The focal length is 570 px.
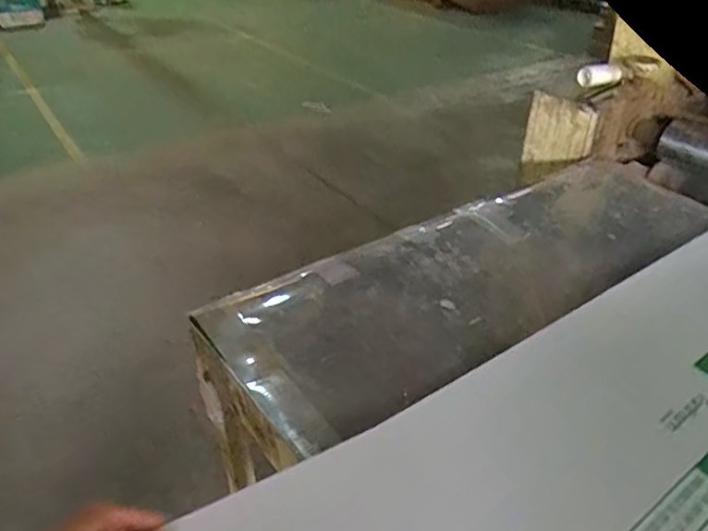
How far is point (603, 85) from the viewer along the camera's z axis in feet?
4.09

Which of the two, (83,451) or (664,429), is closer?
(664,429)

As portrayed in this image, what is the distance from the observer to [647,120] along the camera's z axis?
124.8 cm

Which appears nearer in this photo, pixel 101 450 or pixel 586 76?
pixel 586 76

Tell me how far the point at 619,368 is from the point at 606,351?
27mm

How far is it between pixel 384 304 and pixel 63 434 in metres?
1.35

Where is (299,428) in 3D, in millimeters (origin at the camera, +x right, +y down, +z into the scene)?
(-59, 175, 610)

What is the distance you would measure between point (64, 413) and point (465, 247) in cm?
141.9

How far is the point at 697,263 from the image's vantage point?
2.797ft

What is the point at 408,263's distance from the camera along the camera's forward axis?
0.87 m

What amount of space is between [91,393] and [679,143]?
5.530 ft

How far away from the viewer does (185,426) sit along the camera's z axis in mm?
1736

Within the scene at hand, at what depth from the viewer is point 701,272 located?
2.738 ft

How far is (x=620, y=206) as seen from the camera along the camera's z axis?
102.5cm

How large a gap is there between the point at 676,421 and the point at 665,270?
0.29 meters

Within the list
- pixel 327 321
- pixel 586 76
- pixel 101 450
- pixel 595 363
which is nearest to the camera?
pixel 595 363

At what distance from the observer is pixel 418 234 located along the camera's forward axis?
924 mm

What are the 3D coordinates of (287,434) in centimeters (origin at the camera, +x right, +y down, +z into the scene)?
(-7.1, 18.1, 60.9)

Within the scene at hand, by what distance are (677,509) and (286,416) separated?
393 mm

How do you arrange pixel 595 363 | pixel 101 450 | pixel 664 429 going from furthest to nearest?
1. pixel 101 450
2. pixel 595 363
3. pixel 664 429

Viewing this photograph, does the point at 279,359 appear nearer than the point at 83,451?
Yes

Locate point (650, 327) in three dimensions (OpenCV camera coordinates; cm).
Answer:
(38.2, 8.0, 73.4)

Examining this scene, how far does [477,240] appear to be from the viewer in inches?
36.09
